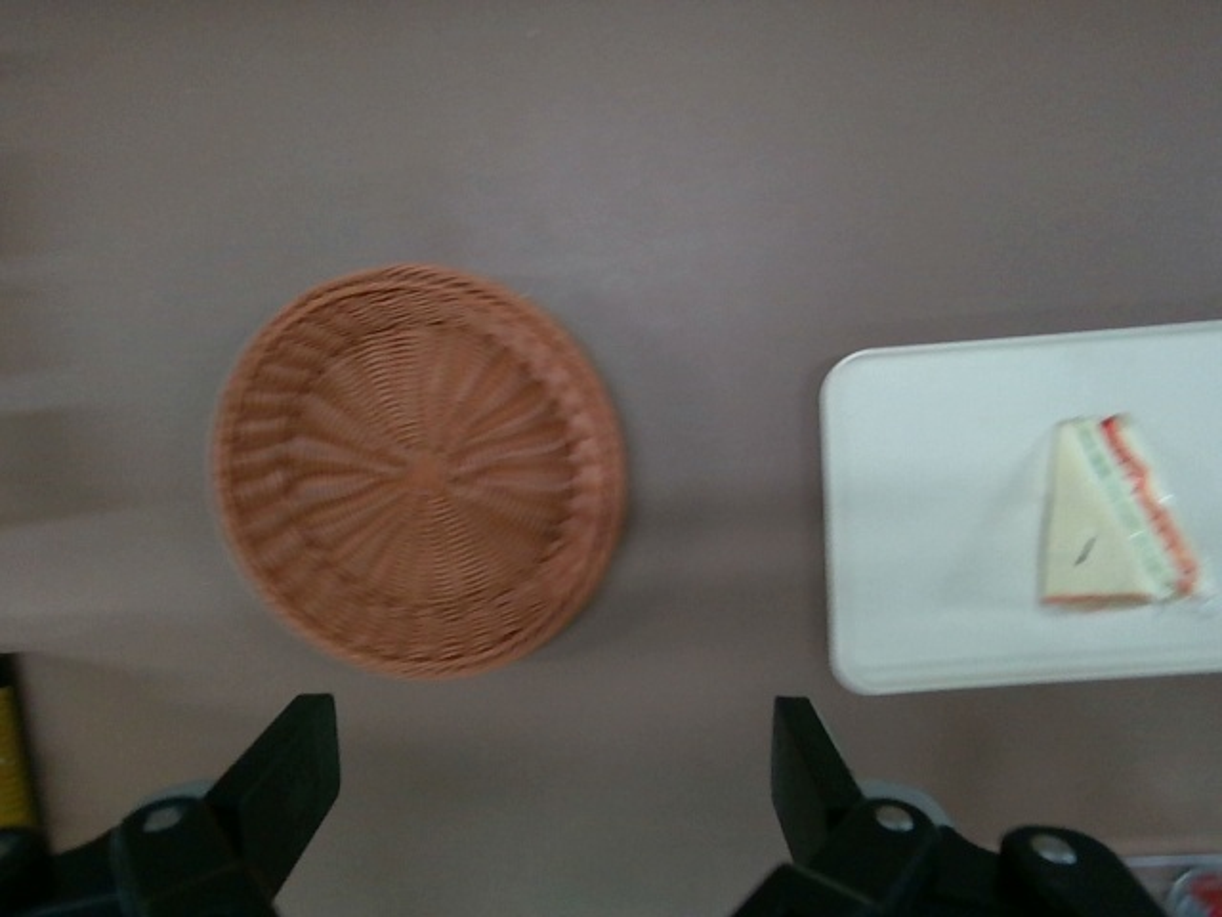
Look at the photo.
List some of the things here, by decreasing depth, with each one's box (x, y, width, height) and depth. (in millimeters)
1. brown wicker basket: [214, 266, 410, 412]; 557 mm
2. white tray: [821, 321, 401, 372]; 555 mm

